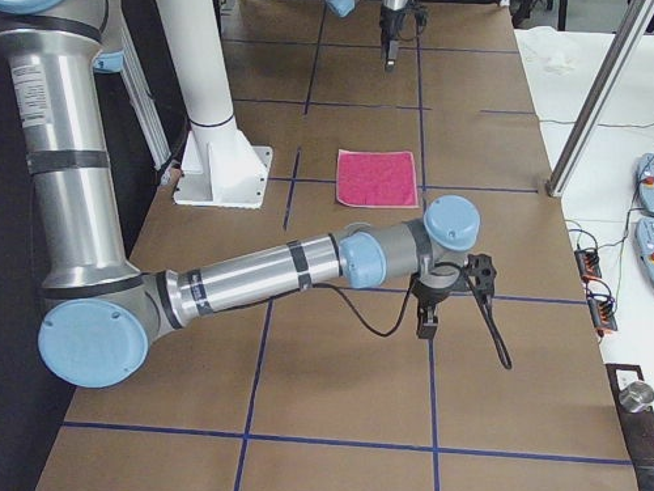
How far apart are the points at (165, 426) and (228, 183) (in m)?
0.732
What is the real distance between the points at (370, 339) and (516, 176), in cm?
75.0
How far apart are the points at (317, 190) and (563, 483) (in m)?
0.990
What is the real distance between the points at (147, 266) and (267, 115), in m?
0.716
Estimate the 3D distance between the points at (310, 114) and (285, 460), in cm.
118.5
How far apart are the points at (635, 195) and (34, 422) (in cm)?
182.9
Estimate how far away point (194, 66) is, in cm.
113.9
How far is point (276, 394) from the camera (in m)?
1.076
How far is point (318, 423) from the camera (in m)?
1.036
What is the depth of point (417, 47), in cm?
193.9
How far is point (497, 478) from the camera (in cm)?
97.1
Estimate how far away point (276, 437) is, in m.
1.020
